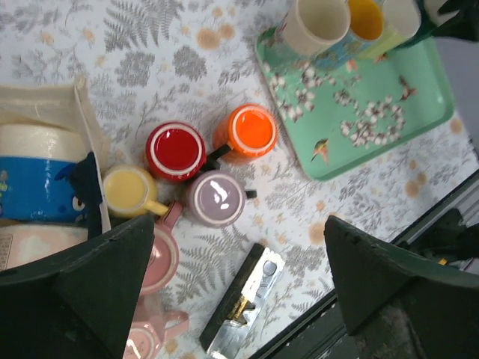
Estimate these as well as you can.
Operator: Is the orange-lined mug @ (248, 131) nearer to the camera than the small pink mug @ (148, 334), or the other way round?
Robot: the small pink mug
Operator: Which of the cream mug @ (130, 187) or the green tray @ (346, 115) is the shorter distance from the camera?
Robot: the cream mug
Operator: width of the orange-lined mug @ (248, 131) in centimetres?
Robot: 8.5 centimeters
